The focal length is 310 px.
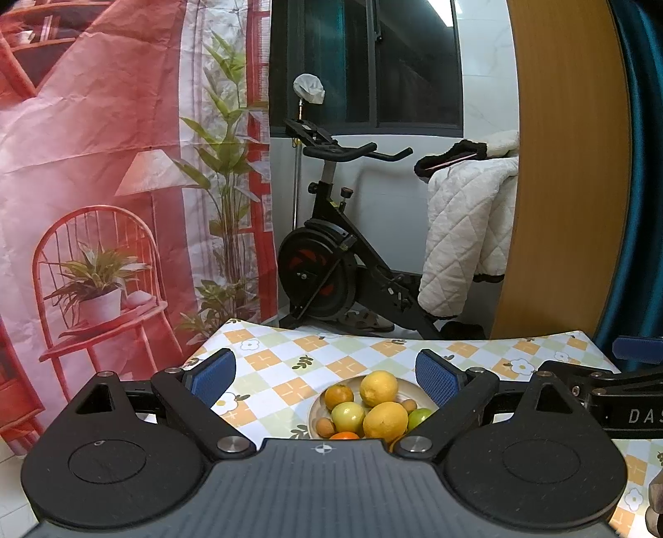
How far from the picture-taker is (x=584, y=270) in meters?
0.567

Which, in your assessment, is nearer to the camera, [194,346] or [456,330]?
[194,346]

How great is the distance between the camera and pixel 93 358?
0.709 meters

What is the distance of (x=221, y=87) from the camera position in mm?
853

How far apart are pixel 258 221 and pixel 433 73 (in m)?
1.116

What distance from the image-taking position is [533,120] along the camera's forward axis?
53.8cm

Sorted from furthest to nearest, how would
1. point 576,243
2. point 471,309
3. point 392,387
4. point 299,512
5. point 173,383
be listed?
point 471,309
point 576,243
point 392,387
point 173,383
point 299,512

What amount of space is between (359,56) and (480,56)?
2.408 ft

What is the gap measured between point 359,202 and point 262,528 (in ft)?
5.254

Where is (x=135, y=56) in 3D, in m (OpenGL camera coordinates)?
(-0.538, 0.639, -0.580)

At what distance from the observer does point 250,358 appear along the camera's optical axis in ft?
1.889

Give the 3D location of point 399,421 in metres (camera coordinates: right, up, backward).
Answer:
(0.096, -0.180, -0.361)

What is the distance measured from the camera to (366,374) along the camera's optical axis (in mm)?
533

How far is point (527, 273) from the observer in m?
0.671

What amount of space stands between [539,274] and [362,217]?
1042mm

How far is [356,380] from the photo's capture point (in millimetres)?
479

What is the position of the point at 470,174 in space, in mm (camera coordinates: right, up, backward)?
(452, 330, -844)

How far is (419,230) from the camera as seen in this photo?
1.423 meters

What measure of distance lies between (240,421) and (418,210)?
125.1 centimetres

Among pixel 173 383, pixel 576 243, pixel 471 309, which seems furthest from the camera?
pixel 471 309

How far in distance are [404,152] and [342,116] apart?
0.572 metres

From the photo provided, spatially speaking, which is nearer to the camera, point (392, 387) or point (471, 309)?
point (392, 387)

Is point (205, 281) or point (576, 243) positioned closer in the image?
point (576, 243)
